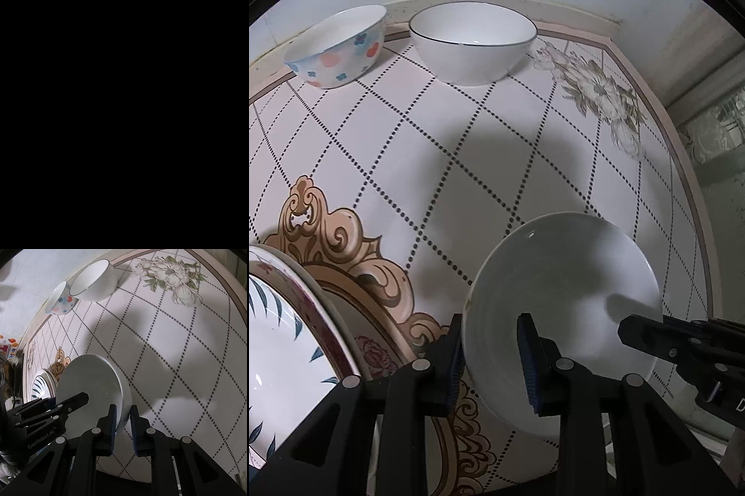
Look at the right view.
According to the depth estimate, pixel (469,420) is 0.140m from the camera.
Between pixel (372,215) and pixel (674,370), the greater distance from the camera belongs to pixel (674,370).
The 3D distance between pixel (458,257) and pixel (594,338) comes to 0.105m.
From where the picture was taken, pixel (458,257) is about 0.158m away.
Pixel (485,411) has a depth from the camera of 0.143m.
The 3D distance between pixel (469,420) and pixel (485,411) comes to 0.014m.
